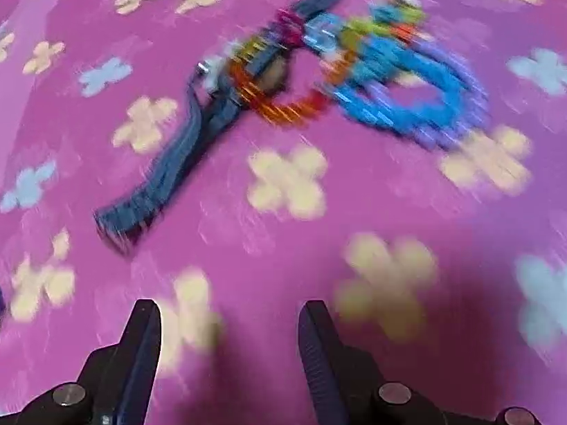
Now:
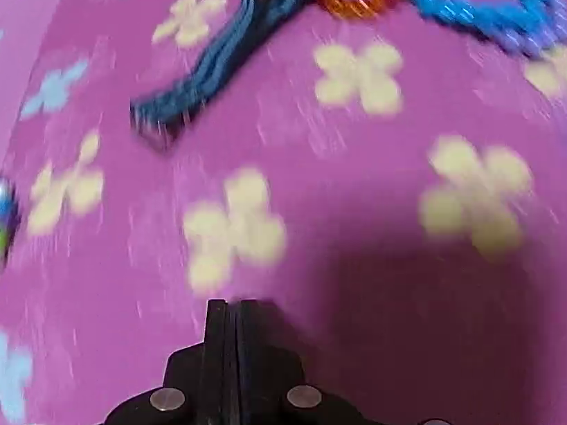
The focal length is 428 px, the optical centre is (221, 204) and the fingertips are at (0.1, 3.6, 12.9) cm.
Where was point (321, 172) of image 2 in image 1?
[252, 271]
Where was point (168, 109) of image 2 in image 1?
[127, 218]
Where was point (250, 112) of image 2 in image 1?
[194, 218]
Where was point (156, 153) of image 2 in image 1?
[118, 254]
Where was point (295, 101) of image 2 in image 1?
[232, 207]
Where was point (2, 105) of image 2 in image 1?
out of view
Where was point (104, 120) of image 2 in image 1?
[73, 219]
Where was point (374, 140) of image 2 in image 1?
[298, 240]
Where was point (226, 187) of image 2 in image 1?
[175, 284]
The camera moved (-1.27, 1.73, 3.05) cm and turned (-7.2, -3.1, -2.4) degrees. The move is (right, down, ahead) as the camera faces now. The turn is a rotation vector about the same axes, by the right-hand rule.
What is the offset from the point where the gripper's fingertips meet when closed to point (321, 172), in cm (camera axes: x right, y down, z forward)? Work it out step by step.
In image 1: (252, 271)
Lens distortion: small
Corrected for the turn = (252, 271) rotated by (7.2, 3.1, 2.4) degrees = (273, 219)
Shift in x = 273 - 321 = -48 px
Pixels from centre = 273 - 221 = 52 px
Depth = (focal length × move right - pixels from centre × move ahead) / shift = (428 × (-1.27) - 52 × 3.05) / (-48) = (-543.56 - 158.6) / (-48) = -702.16 / (-48) = 14.6 cm
Right of the camera = (x - centre x) × depth / focal length = (321 - 221) × 14.6 / 428 = 3.4 cm
Down from the camera = (y - centre y) × depth / focal length = (172 - 204) × 14.6 / 428 = -1.1 cm
Offset = (right, down, depth) - fingertips = (3.4, -1.1, 14.6) - (0.1, 3.6, 12.9) = (3.3, -4.7, 1.7) cm
Between the fingers? no
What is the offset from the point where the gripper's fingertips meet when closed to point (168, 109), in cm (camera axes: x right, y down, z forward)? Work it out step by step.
In image 1: (127, 218)
Lens distortion: small
Corrected for the turn = (127, 218) rotated by (7.2, 3.1, 2.4) degrees = (151, 161)
Shift in y = 161 - 109 = 52 px
Pixels from centre = 161 - 204 = -43 px
Depth = (focal length × move down - pixels from centre × move ahead) / shift = (428 × 1.73 - (-43) × 3.05) / 52 = (740.44 - (-131.15)) / 52 = 871.59 / 52 = 16.8 cm
Right of the camera = (x - centre x) × depth / focal length = (168 - 221) × 16.8 / 428 = -2.1 cm
Down from the camera = (y - centre y) × depth / focal length = (109 - 204) × 16.8 / 428 = -3.7 cm
Offset = (right, down, depth) - fingertips = (-2.1, -3.7, 16.8) - (0.1, 3.6, 12.9) = (-2.2, -7.3, 3.9) cm
Between the fingers? no
